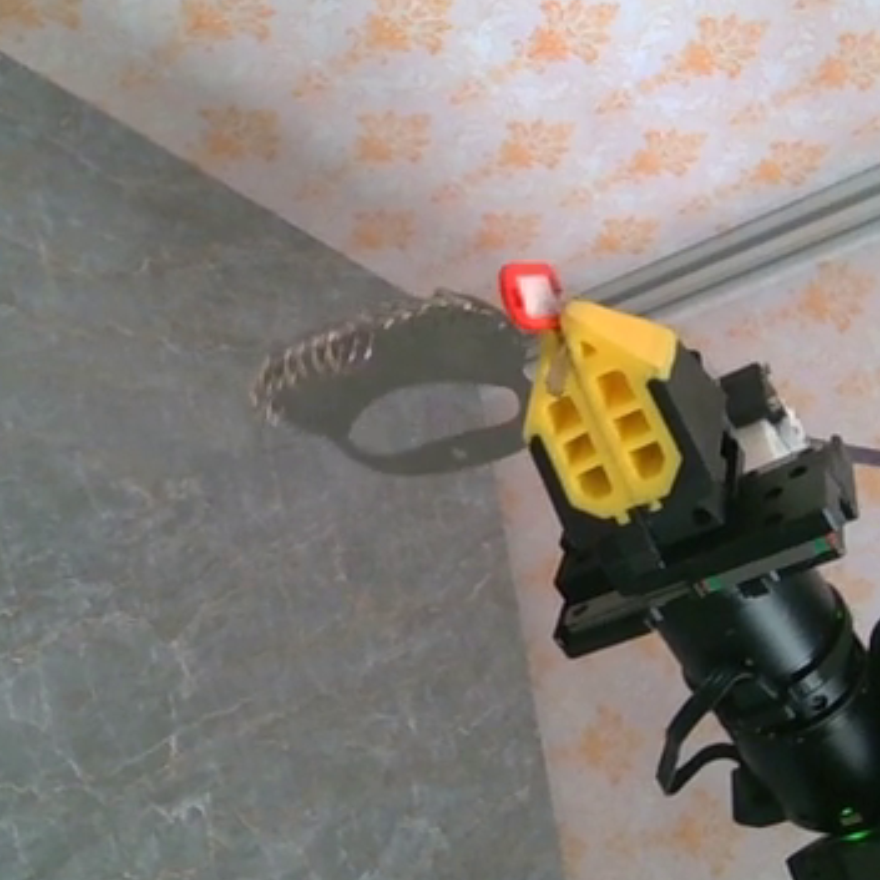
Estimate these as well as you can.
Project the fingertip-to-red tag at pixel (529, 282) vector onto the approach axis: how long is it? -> That'd be 8.7 in.
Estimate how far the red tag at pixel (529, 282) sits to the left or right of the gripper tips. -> My estimate is 1.2 in to the right.
